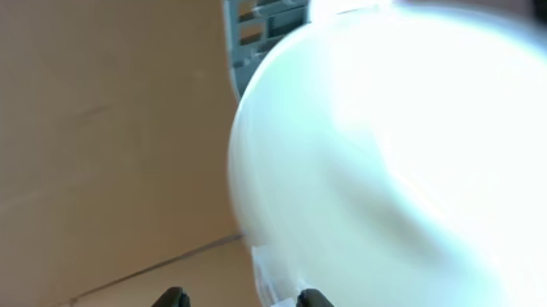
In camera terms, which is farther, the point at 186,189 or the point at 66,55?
the point at 186,189

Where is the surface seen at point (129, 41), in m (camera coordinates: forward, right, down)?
(0.531, -0.184, -0.144)

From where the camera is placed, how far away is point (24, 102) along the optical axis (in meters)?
0.542

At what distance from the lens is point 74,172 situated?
716 mm

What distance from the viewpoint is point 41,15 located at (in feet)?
1.483

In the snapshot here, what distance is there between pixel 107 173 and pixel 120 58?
286 millimetres

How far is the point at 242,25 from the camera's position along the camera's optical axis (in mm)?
419

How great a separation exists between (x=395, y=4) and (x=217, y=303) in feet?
4.224

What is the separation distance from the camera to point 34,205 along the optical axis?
2.455ft

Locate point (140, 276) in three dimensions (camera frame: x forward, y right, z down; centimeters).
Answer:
(132.2, -42.4, 39.0)

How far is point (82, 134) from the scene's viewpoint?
2.107 ft

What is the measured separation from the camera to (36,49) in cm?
48.3

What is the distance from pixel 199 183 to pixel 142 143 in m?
0.232

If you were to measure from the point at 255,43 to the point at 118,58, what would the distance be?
211 mm

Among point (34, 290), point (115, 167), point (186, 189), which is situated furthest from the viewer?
point (34, 290)

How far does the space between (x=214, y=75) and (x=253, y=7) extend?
0.262 meters

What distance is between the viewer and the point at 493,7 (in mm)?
165

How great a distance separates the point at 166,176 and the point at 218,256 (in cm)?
59.8

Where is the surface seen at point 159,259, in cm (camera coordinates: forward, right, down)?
(125.0, -34.0, 31.6)

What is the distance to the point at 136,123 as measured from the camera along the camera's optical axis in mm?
675

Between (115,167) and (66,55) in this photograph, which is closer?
(66,55)

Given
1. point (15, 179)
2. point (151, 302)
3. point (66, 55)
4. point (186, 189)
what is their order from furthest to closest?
point (151, 302) → point (186, 189) → point (15, 179) → point (66, 55)
